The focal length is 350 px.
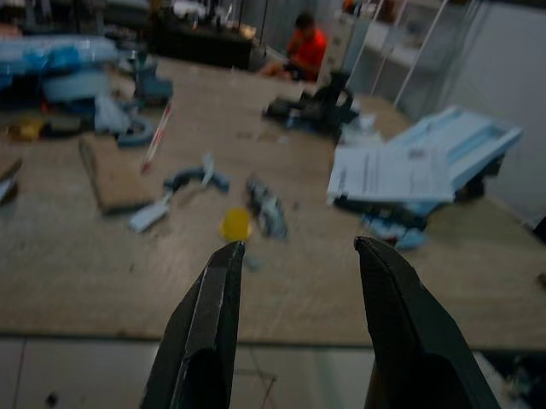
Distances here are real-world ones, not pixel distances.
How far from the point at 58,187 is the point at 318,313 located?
0.263 meters

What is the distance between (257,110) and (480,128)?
34.4 cm

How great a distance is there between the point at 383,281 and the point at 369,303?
0.040ft

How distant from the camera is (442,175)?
0.414 metres

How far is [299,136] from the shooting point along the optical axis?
21.90 inches

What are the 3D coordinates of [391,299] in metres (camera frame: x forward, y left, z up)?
(0.082, -0.028, -0.022)

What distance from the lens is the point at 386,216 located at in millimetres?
390

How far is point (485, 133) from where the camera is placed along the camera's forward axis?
1.495 feet

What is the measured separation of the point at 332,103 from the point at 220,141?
0.700 ft

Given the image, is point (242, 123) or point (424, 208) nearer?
point (424, 208)

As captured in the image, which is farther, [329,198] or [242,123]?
[242,123]

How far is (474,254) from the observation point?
15.10 inches

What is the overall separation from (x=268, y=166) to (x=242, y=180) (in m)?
0.055

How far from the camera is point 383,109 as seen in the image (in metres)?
0.813

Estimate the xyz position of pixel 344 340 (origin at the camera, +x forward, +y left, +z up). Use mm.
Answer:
(251, -51, -97)

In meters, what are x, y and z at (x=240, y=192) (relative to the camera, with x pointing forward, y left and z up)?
(0.385, 0.035, 0.012)

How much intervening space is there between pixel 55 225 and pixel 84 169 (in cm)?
9.4

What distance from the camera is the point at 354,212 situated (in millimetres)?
397

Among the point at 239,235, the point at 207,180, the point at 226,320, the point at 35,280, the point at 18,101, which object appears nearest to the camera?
the point at 226,320

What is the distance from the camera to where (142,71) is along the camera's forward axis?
0.552 m

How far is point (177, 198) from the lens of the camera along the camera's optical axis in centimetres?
35.2

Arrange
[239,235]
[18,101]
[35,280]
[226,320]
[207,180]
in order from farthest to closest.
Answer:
1. [18,101]
2. [207,180]
3. [239,235]
4. [35,280]
5. [226,320]

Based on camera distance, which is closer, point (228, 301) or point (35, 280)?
point (228, 301)
